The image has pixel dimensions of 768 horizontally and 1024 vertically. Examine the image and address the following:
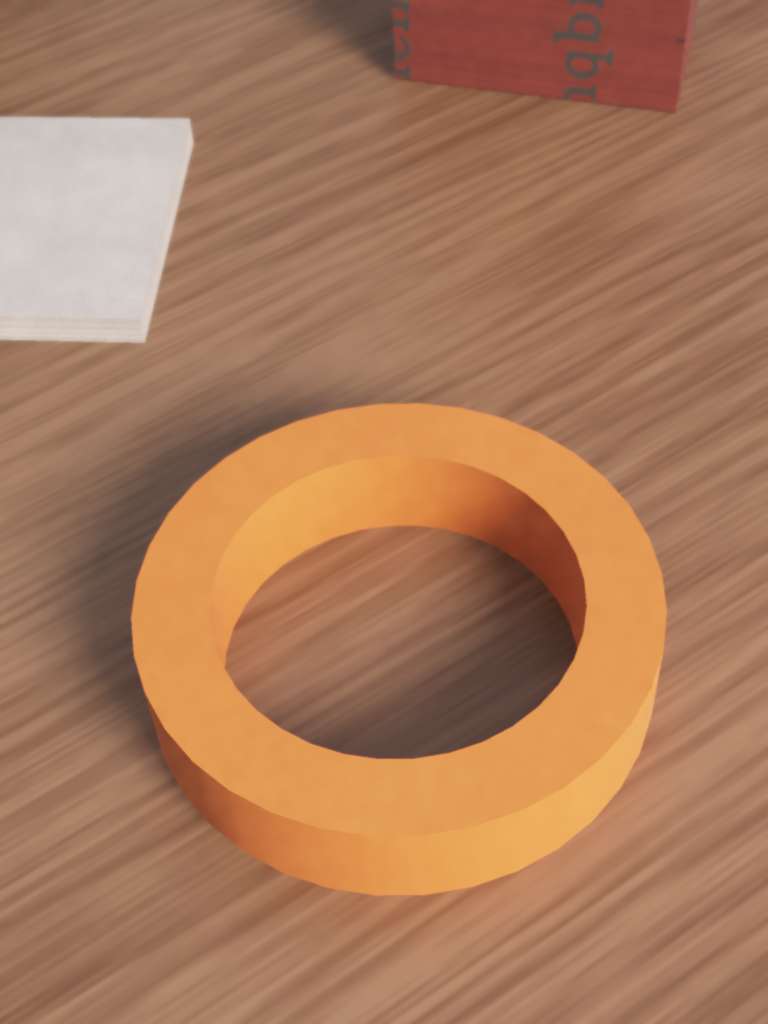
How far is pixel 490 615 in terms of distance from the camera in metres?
0.329

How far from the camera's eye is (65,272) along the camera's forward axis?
0.395 m

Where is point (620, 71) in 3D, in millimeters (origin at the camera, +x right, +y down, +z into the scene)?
(69, -128, 436)

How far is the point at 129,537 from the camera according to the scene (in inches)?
13.67

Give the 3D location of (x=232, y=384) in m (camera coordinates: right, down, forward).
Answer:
(-0.038, -0.032, 0.378)

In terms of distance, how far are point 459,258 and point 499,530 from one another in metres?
0.100

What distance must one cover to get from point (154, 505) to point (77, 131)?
0.139 metres

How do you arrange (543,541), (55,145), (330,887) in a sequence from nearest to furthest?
(330,887) < (543,541) < (55,145)

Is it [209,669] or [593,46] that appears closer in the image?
[209,669]

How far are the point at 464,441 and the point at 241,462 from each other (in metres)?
0.049

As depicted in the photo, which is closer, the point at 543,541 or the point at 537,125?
the point at 543,541

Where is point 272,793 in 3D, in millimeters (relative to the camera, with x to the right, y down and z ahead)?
(-20, 52, 276)

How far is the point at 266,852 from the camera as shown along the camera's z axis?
28.9cm

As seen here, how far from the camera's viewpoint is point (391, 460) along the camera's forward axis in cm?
32.9

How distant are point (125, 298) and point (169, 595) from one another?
0.111 meters

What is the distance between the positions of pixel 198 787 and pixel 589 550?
0.092 m

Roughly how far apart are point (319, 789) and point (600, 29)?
0.253 meters

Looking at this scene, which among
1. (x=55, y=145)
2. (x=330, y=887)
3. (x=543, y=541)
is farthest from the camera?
(x=55, y=145)

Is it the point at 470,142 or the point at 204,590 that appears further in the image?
the point at 470,142

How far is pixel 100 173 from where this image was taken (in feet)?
1.381

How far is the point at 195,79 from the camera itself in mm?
463

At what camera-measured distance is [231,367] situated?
0.382m

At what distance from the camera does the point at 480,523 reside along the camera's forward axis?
0.338 m
